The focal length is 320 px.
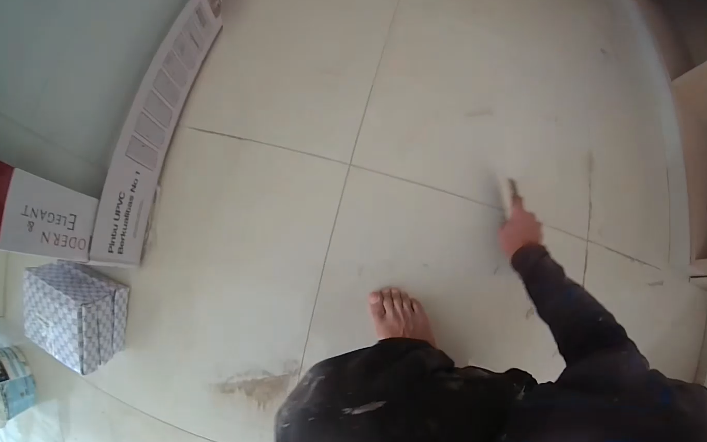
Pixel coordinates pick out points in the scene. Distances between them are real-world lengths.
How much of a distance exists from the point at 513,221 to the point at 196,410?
70.9 cm

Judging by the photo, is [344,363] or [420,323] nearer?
[344,363]

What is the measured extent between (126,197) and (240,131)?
259mm

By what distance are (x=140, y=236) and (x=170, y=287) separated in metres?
0.11

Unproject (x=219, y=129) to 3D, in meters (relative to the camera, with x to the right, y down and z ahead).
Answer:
(-0.272, -0.184, 0.587)

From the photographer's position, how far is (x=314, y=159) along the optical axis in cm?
59.5

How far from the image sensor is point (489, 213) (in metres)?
0.61

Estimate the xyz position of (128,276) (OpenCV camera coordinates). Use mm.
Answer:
(-449, 105, 511)

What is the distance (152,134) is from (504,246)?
66.1cm

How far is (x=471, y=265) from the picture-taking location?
0.59m

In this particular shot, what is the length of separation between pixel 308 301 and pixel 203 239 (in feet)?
0.74

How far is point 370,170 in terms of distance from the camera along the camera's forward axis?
1.961 ft

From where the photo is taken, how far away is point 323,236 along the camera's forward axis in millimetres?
572

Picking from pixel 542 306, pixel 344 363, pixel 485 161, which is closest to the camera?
pixel 344 363

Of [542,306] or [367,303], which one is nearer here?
[542,306]

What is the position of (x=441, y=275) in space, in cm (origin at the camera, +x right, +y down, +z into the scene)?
(16.5, 10.2, 57.5)

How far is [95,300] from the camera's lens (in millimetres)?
391

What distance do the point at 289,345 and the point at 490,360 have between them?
1.266 ft

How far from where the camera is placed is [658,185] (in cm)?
70.2

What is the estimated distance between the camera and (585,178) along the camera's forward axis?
0.65 m

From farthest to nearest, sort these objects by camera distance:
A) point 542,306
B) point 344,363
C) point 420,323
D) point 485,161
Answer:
point 485,161
point 420,323
point 542,306
point 344,363

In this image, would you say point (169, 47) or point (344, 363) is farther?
point (169, 47)

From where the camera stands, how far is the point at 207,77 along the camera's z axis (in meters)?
0.59
